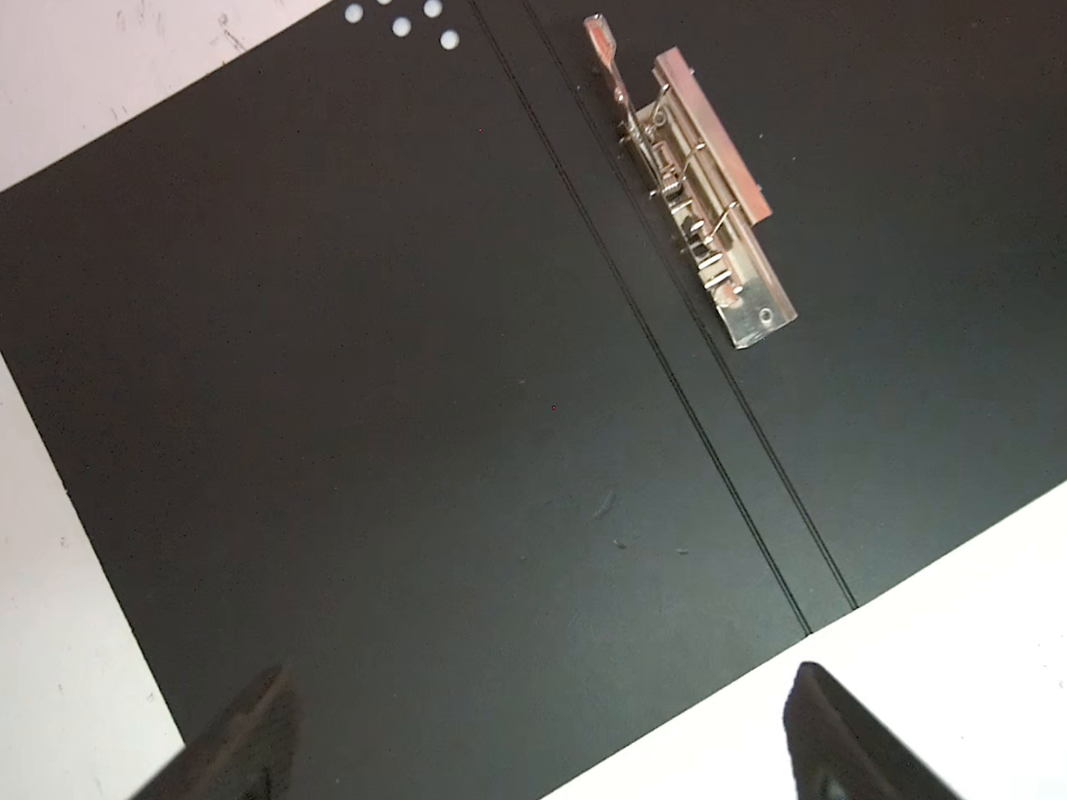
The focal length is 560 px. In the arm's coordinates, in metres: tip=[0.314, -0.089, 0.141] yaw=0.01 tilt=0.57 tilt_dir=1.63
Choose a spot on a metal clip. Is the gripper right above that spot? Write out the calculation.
Metal clip: pixel (709, 193)
Where the gripper would land: (535, 559)
Error right in the picture ≈ 0.068 m
Error up in the picture ≈ 0.133 m
Picture right, in the arm's axes = (cos(yaw), sin(yaw)) = (cos(0.01), sin(0.01)) = (1.000, 0.010)
Picture up, in the arm's axes = (-sin(yaw), cos(yaw)) = (-0.010, 1.000)
Move = error right × picture right + error up × picture up = 0.068 × (1.000, 0.010) + 0.133 × (-0.010, 1.000) = (0.067, 0.134) m
New position = tip + move = (0.314, -0.089) + (0.067, 0.134) = (0.381, 0.045) m
Length of the move = √(0.067² + 0.134²) = 0.150 m
Lined up (within 0.02 m)? 0.150 ≥ 0.02, so no
